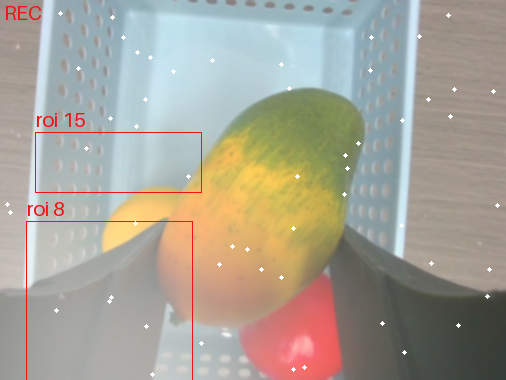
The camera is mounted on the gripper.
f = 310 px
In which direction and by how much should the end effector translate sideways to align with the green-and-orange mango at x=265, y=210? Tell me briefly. Just about 6 millimetres to the right.
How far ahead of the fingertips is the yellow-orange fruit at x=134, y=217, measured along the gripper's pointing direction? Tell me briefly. About 29 millimetres along the axis.
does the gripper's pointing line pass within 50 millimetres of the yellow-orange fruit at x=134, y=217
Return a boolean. False
